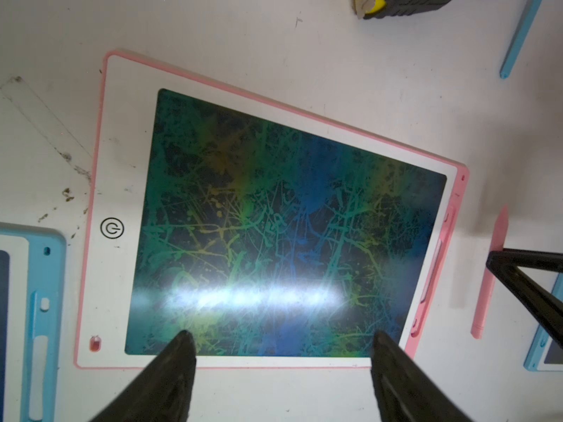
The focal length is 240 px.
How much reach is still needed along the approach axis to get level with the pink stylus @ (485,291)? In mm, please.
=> 118 millimeters
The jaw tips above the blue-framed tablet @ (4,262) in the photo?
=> no
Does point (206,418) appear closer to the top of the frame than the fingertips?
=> no
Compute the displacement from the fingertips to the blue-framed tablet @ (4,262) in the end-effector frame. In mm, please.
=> 163 millimeters left, 0 millimeters up, 47 millimeters forward
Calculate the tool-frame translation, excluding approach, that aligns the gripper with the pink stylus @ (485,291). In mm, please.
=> 208 millimeters right, 91 millimeters down
